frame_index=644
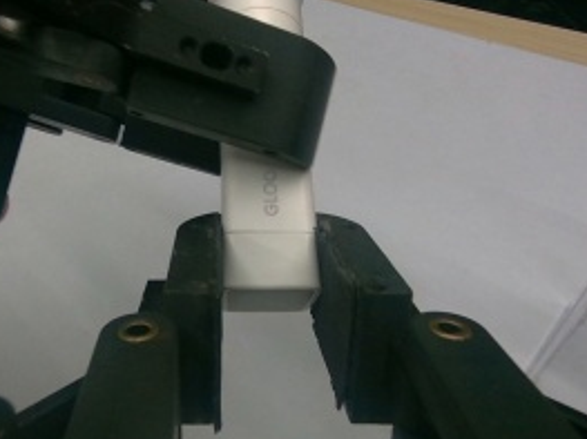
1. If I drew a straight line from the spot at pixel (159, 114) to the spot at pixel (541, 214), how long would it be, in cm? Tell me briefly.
Straight line: 22.3 centimeters.
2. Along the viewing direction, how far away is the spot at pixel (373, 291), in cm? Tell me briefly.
Close to 7.1 centimeters.
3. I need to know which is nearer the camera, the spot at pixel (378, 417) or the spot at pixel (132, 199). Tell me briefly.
Should be the spot at pixel (378, 417).
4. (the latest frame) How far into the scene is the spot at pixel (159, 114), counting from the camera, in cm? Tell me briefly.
The spot at pixel (159, 114) sits about 8.8 centimeters away.
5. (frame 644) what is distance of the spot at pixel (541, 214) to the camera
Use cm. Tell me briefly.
Somewhere near 25.7 centimeters.
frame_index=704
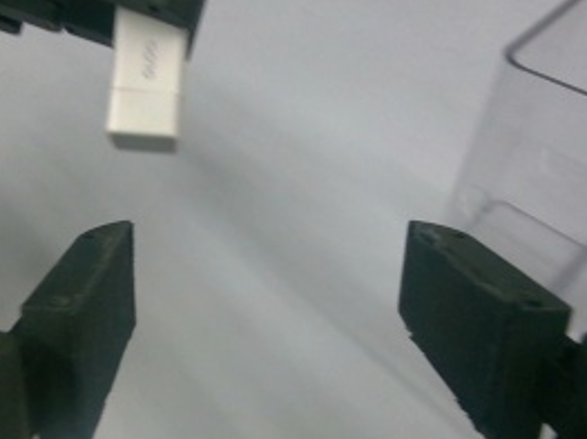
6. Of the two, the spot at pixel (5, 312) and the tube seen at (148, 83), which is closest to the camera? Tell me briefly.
The tube seen at (148, 83), it seems.
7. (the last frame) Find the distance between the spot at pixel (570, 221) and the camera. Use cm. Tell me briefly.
It's about 22.4 centimeters away.
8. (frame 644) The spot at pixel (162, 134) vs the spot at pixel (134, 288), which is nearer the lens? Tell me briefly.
It looks like the spot at pixel (162, 134) is nearer.
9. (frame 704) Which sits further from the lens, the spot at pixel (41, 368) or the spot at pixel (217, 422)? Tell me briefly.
Farther: the spot at pixel (217, 422)
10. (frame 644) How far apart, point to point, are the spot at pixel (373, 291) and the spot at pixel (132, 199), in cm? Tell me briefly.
approx 22.6 centimeters
